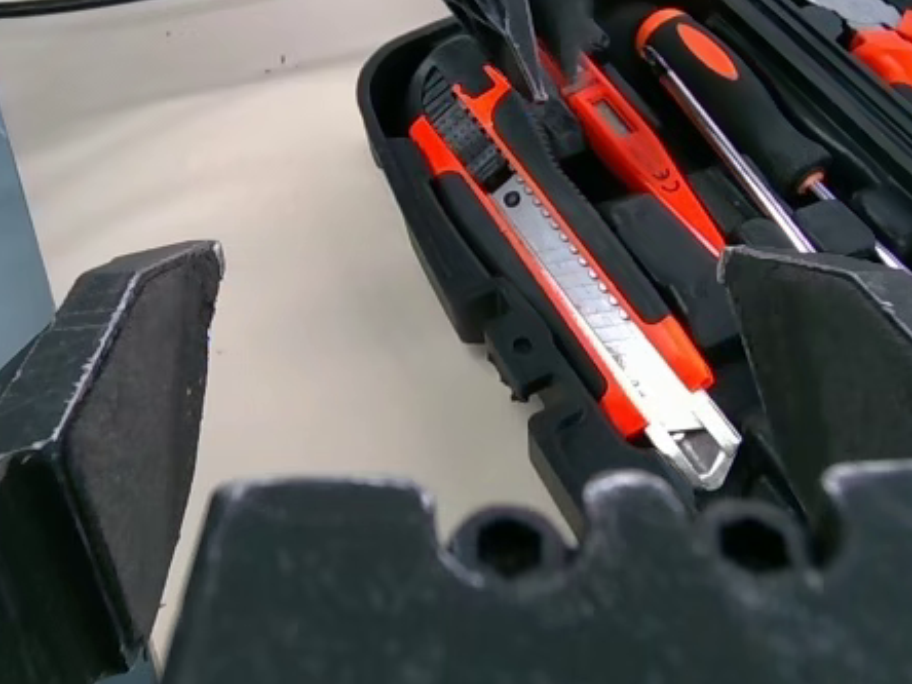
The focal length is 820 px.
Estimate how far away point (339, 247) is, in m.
0.263
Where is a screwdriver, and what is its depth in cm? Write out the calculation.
Position in the image: (728, 85)
Edge pixels: (722, 127), (763, 84)
Apparent span = √((763 − 722)² + (127 − 84)²) = 59 px
Real span ≈ 2.0 cm
Distance = focal length × real span / apparent span = 820 × 2.0 / 59 = 27.8 cm
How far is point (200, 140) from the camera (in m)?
0.291
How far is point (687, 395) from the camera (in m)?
0.204
